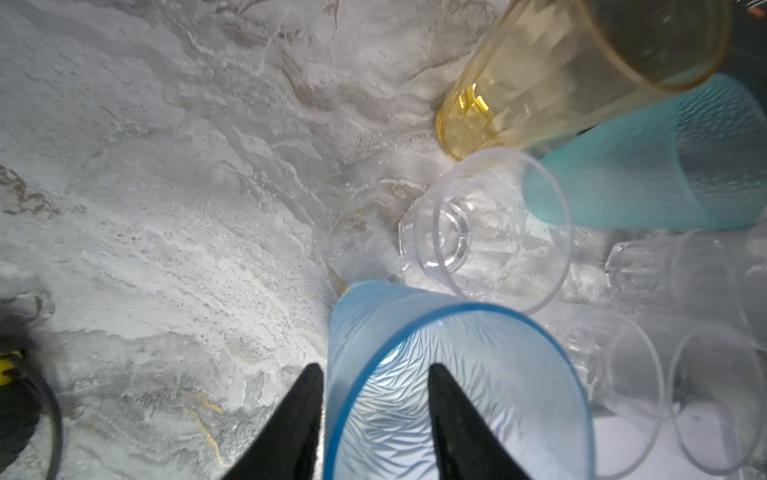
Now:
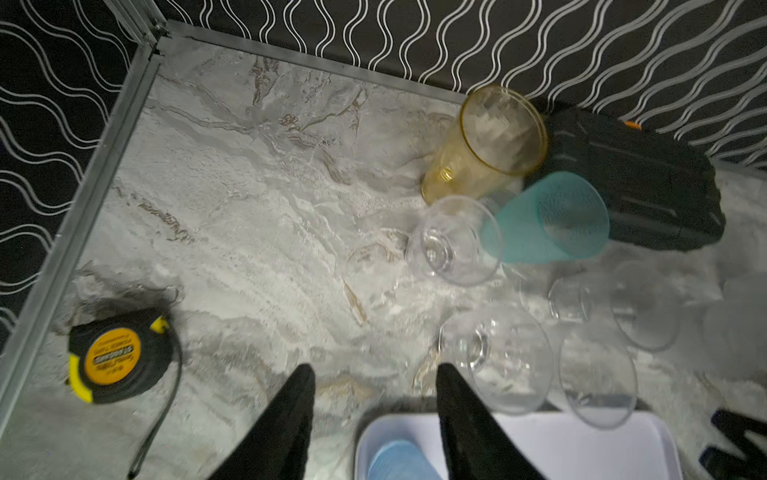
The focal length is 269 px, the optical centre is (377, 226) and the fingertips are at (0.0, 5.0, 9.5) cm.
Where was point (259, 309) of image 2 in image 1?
[192, 318]
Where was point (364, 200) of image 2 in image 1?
[352, 136]
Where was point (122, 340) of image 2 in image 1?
out of view
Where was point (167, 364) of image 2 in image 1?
[31, 424]
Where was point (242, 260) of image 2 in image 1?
[154, 241]
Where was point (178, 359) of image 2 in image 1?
[53, 413]
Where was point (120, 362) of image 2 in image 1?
out of view
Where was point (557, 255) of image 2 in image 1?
[686, 221]
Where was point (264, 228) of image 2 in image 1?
[187, 185]
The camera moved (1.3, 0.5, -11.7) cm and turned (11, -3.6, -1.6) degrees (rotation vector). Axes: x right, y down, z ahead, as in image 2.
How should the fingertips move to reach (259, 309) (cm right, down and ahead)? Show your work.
In image 1: (192, 318)
Lens distortion: small
With the camera's turn undone = (192, 318) rotated by (-11, 3.6, 1.6) degrees = (198, 370)
Parallax in x = 198 − 259 = -61 px
Pixels from centre = 198 − 377 = -179 px
Depth = (focal length × move right − pixels from centre × move ahead) / parallax = (269 × 1.3 − (-179) × (-11.7)) / (-61) = (349.7 − 2094.3) / (-61) = -1744.6 / (-61) = 28.6 cm
Right of the camera ≈ -12.6 cm
Down from the camera ≈ 8.2 cm
From the fingertips = (right, down, depth) − fingertips = (-12.6, 8.2, 28.6) − (0.0, 5.0, 9.5) = (-12.6, 3.2, 19.1) cm
Between the fingers? no
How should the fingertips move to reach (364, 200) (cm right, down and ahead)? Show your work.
In image 1: (352, 136)
Lens distortion: small, but non-square pixels can throw off triangulation
Depth by eye ≈ 34.3 cm
Right of the camera ≈ -1.8 cm
Down from the camera ≈ -3.1 cm
From the fingertips = (right, down, depth) − fingertips = (-1.8, -3.1, 34.3) − (0.0, 5.0, 9.5) = (-1.8, -8.1, 24.8) cm
Between the fingers? no
